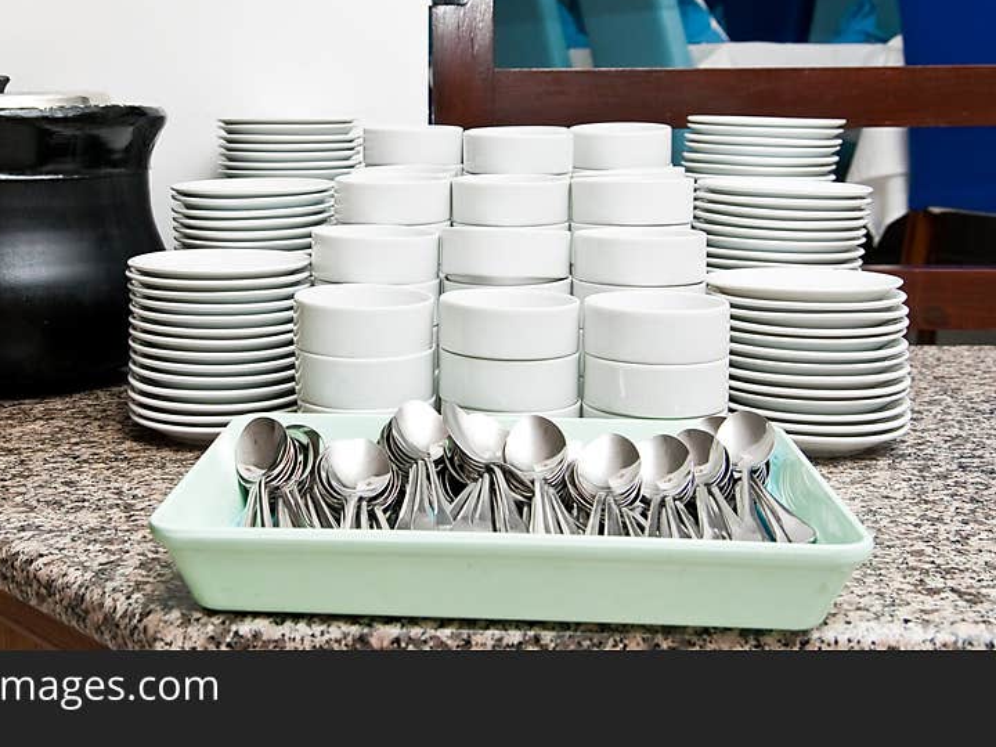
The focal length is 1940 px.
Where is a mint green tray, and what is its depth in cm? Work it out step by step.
Position in the image: (505, 558)
Endpoints: (157, 536), (859, 563)
Apparent span = √((859 − 157)² + (563 − 536)²) = 703 px
Physical span ≈ 45.8 cm
Depth = focal length × physical span ÷ apparent span = 1940 × 45.8 ÷ 703 = 126.4 cm
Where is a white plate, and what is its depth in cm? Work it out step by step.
Position in the image: (807, 284)
Endpoints: (708, 281), (901, 285)
Apparent span = √((901 − 708)² + (285 − 281)²) = 193 px
Physical span ≈ 16.0 cm
Depth = focal length × physical span ÷ apparent span = 1940 × 16.0 ÷ 193 = 160.8 cm
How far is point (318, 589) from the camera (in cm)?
127.9
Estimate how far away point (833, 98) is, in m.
2.135
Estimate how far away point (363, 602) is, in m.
1.280
